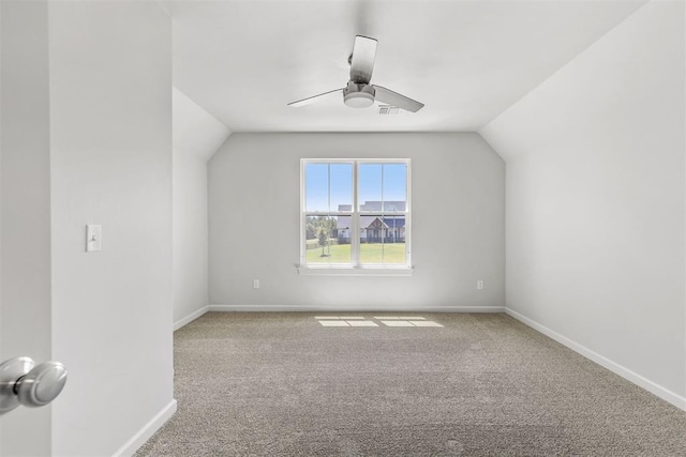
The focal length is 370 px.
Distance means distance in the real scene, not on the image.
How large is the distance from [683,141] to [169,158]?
3.24m

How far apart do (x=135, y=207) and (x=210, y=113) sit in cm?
265

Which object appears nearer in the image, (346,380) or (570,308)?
(346,380)

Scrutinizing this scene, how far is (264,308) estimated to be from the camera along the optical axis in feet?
17.1

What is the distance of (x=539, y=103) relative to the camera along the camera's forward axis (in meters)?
3.62

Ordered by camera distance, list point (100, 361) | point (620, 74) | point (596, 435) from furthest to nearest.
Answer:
1. point (620, 74)
2. point (596, 435)
3. point (100, 361)

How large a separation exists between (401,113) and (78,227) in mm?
3468

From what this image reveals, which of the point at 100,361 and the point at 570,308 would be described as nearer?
the point at 100,361

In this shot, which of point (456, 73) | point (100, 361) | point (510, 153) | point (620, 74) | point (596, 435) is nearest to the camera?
point (100, 361)

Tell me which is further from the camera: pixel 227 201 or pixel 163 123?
pixel 227 201

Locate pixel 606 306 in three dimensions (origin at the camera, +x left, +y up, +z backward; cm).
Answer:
(-220, -66, -314)

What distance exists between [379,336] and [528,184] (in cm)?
252

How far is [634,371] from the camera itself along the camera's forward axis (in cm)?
282

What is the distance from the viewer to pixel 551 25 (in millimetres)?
2410

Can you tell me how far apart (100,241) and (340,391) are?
1.84m

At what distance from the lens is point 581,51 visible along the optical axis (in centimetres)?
275

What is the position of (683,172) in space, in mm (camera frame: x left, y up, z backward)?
(-2180, 357, -2398)

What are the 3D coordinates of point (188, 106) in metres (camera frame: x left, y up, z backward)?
(1.59, 1.25, -3.84)

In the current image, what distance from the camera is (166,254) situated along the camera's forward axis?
2277 mm

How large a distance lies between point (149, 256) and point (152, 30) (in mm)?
1287

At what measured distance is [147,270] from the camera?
2084 mm

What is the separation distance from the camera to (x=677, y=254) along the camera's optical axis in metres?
2.44

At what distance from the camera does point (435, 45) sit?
2676 millimetres
